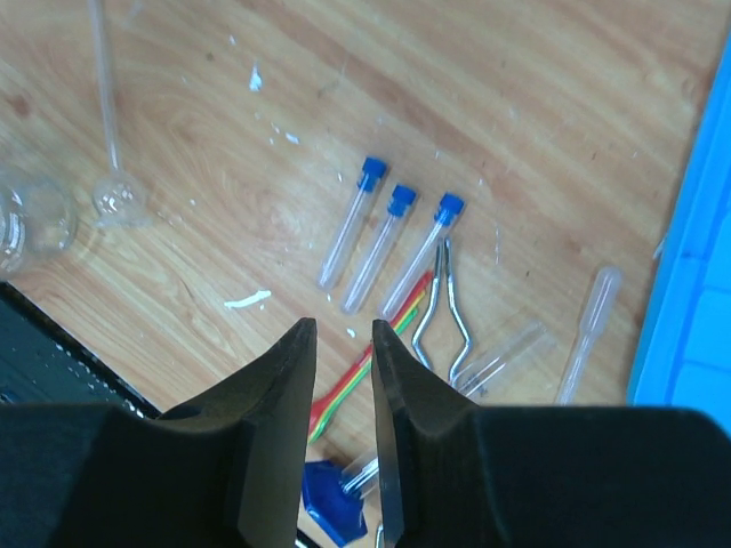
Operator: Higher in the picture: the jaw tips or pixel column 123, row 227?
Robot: pixel column 123, row 227
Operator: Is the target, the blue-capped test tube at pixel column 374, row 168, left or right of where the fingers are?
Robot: right
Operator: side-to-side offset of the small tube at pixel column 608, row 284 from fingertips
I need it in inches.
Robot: 6 right
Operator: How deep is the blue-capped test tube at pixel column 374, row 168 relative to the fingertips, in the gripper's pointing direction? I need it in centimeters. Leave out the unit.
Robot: 13
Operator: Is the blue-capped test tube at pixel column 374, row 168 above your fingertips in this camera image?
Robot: yes
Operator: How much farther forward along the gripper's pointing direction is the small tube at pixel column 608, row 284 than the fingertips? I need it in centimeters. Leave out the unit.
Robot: 7
